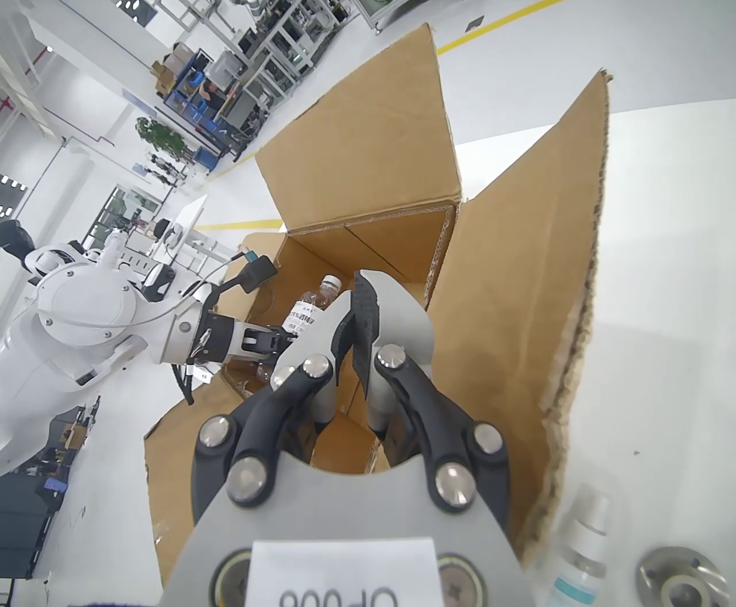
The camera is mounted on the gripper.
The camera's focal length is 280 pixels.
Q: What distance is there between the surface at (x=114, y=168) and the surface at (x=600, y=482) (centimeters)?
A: roughly 823.1 cm
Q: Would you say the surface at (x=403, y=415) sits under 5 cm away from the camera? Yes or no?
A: no
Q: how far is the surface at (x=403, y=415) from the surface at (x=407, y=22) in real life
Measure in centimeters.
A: roughly 373.6 cm
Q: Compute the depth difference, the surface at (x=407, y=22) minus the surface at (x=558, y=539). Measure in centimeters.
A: roughly 235.1 cm
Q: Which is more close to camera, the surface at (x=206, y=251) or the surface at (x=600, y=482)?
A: the surface at (x=600, y=482)
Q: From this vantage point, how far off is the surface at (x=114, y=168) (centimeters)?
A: roughly 563.1 cm
